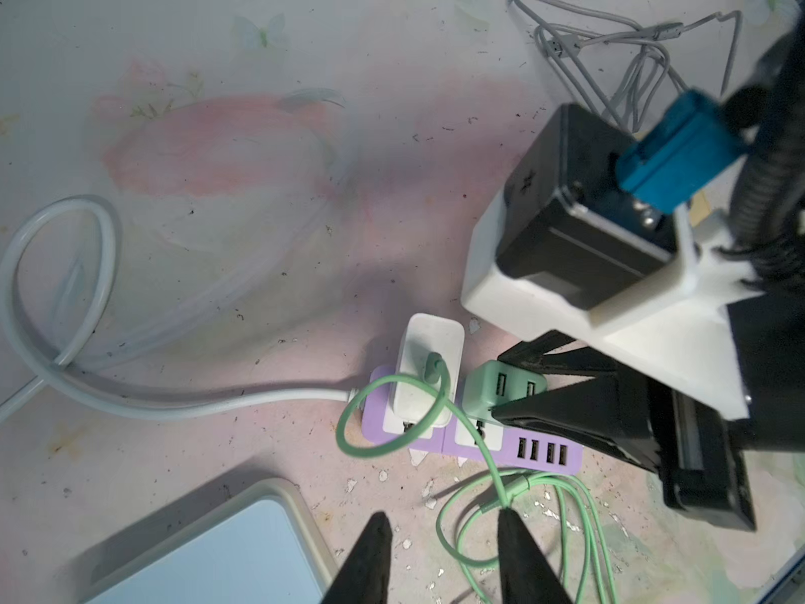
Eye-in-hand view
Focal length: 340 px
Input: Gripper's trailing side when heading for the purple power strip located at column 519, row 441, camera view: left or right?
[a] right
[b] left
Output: [b] left
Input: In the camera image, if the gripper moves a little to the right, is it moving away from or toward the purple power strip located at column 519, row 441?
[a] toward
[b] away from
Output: [a] toward
